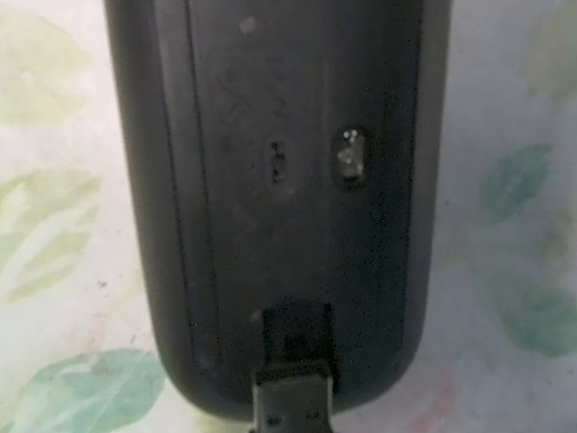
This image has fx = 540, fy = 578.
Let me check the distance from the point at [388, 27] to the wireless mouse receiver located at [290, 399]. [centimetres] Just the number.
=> 5.9
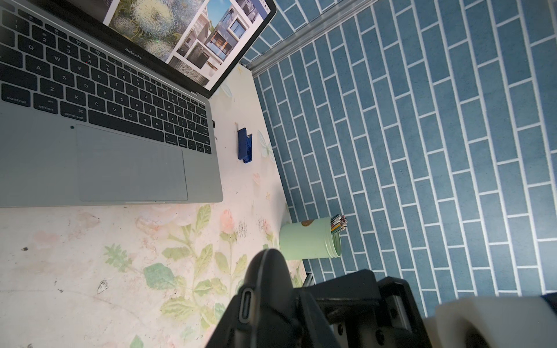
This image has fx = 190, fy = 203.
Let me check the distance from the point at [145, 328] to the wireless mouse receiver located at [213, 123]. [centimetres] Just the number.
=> 34.9
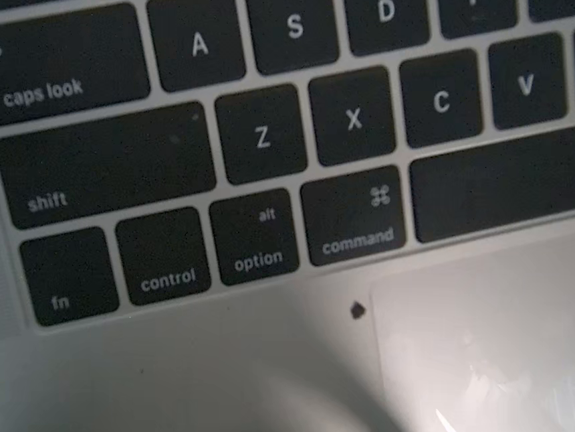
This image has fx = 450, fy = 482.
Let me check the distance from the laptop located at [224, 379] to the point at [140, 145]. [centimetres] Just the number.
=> 5.0
